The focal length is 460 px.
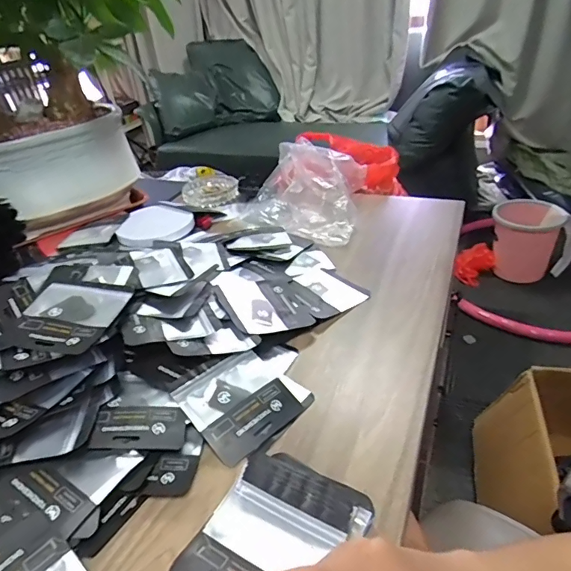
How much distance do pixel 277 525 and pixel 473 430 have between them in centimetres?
108.0

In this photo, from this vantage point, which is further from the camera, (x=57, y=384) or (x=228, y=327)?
(x=228, y=327)

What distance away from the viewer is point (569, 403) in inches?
47.46

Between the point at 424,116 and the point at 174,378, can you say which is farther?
the point at 424,116

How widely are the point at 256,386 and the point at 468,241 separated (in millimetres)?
1777

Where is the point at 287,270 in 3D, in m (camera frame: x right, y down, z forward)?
(0.003, -0.024, 0.713)

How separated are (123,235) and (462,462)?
3.387 ft

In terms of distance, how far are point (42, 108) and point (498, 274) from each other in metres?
1.760

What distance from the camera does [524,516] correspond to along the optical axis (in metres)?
1.072

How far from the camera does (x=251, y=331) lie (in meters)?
0.553

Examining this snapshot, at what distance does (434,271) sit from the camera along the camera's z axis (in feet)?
2.222

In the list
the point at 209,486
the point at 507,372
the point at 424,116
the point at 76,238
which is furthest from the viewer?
the point at 424,116

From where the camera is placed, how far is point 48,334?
18.64 inches

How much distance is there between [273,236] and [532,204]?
4.910 ft

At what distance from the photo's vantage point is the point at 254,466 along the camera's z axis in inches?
16.45

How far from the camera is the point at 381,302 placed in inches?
25.42

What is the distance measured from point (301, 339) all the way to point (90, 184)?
0.559 metres

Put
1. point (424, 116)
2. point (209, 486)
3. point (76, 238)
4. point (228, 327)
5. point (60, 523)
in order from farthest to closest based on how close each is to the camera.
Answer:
1. point (424, 116)
2. point (76, 238)
3. point (228, 327)
4. point (209, 486)
5. point (60, 523)

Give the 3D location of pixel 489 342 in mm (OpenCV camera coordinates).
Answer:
(728, 204, 1646)

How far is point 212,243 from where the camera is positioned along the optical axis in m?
0.734

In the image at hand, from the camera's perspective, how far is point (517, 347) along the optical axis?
1597 millimetres

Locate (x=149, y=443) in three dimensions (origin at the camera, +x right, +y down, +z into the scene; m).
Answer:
(-0.129, 0.150, 0.436)

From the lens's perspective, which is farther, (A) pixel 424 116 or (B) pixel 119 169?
(A) pixel 424 116
